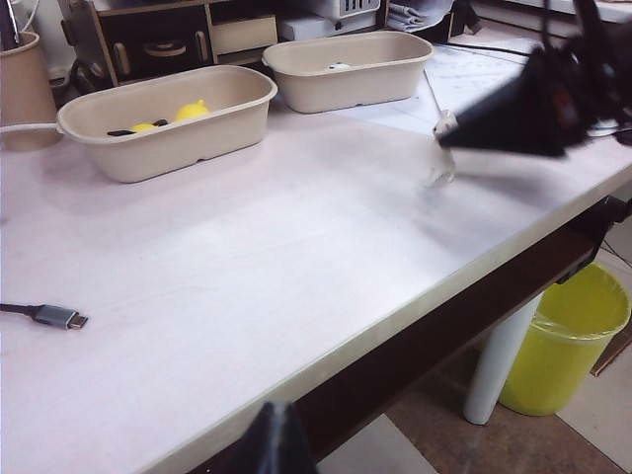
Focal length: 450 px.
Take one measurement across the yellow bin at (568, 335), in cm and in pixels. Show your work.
Actual size ≈ 35.8 cm
Opposite edges: (510, 409), (610, 274)
Size in pixels = √((610 - 510)² + (409 - 274)²) = 168 px
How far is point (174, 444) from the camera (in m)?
0.208
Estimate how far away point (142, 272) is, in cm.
29.9
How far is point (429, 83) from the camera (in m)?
0.548
